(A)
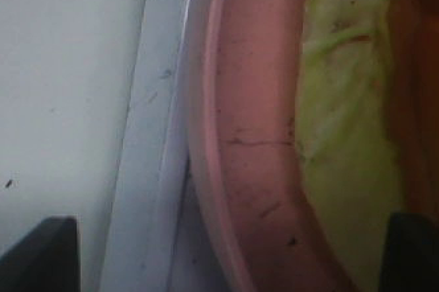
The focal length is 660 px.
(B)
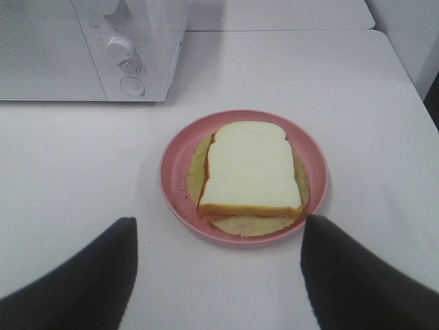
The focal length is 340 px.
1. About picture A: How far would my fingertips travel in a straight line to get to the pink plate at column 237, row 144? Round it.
Around 0.06 m to the pink plate at column 237, row 144.
